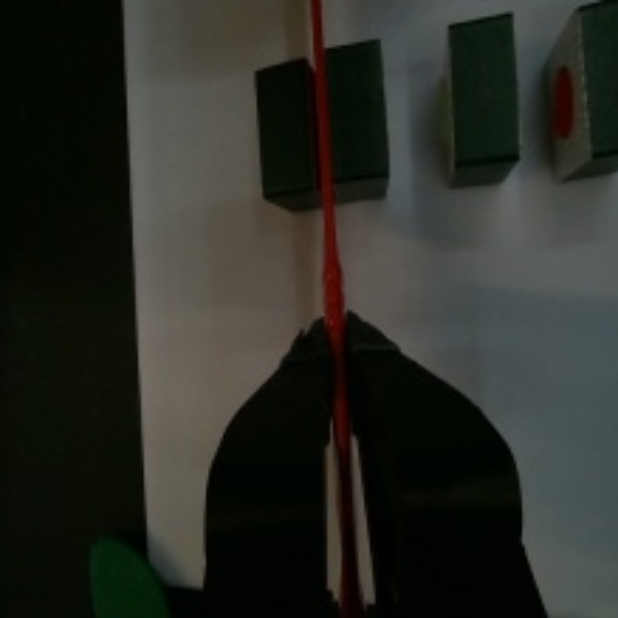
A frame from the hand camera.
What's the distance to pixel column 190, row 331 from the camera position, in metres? 0.209 m.
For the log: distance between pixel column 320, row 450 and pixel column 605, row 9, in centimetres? 12.9 cm.
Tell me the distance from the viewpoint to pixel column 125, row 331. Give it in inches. 8.6 in.
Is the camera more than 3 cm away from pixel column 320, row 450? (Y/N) Y.
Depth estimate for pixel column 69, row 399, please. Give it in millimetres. 229 mm.
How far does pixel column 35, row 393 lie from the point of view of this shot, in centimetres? 23.5 cm.
